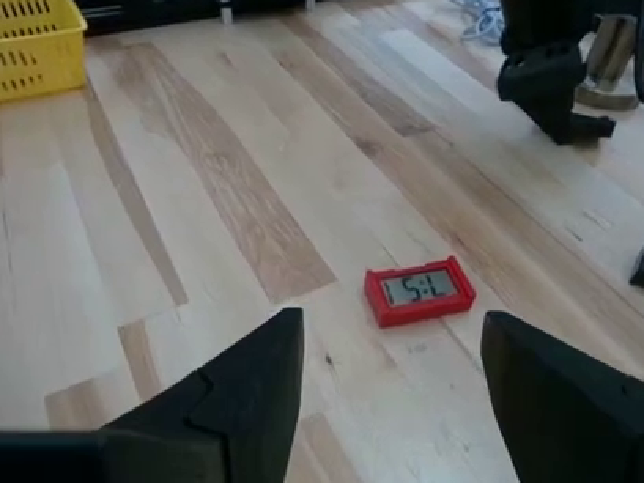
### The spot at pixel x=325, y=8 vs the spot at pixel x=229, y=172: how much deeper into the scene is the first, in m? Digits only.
0.225

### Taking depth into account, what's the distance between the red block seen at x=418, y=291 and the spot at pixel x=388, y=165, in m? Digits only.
0.140

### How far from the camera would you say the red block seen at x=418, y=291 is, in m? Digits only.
0.311

